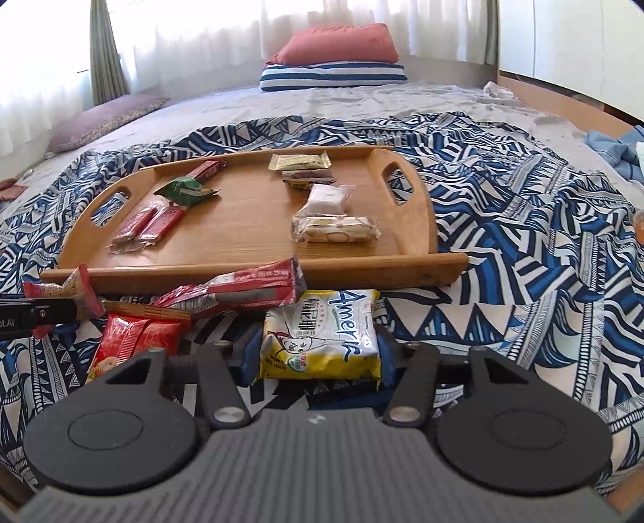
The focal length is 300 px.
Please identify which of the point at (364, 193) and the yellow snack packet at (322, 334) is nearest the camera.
The yellow snack packet at (322, 334)
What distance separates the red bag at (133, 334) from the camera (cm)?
Roughly 14.3 cm
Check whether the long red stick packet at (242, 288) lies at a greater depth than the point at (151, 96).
No
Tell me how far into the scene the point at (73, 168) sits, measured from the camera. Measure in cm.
Roughly 54.7 cm
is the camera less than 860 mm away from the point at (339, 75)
No
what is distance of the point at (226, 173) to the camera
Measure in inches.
Roughly 14.8 in
